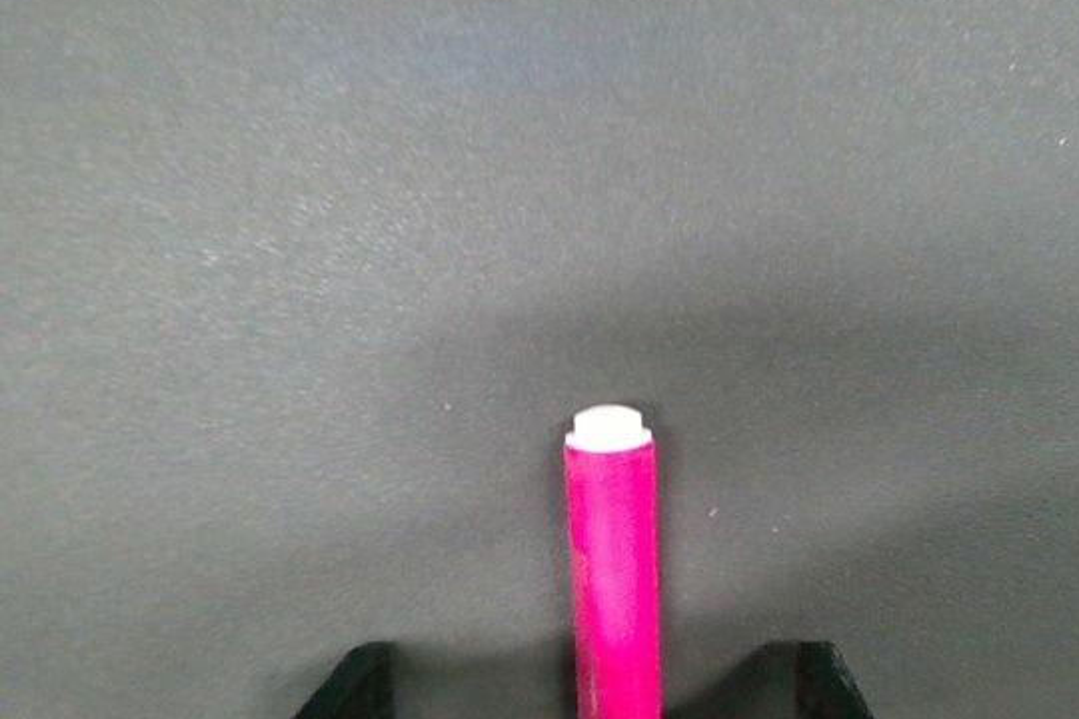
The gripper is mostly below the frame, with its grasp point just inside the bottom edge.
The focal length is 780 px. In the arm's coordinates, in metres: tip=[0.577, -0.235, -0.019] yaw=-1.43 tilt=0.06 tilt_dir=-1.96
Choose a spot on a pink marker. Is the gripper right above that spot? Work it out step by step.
Pink marker: at (614, 622)
Going straight down, the gripper lands at: (597, 702)
Offset right in the picture ≈ 0.005 m
Offset up in the picture ≈ 0.027 m
Picture right, in the arm's axes = (cos(yaw), sin(yaw)) = (cos(-1.43), sin(-1.43)) = (0.140, -0.990)
Picture up, in the arm's axes = (-sin(yaw), cos(yaw)) = (0.990, 0.140)
Move = offset right × picture right + offset up × picture up = 0.005 × (0.140, -0.990) + 0.027 × (0.990, 0.140) = (0.027, -0.001) m
Goal = tip + move = (0.577, -0.235) + (0.027, -0.001) = (0.604, -0.236) m
Distance to move = √(0.027² + (-0.001)²) = 0.027 m
Lined up (within 0.02 m)? 0.027 ≥ 0.02, so no
